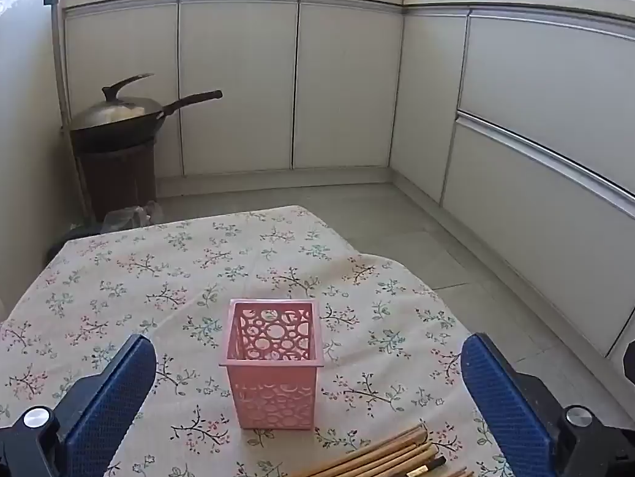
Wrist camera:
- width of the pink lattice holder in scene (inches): 2.9
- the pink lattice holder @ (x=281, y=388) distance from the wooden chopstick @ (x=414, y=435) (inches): 5.4
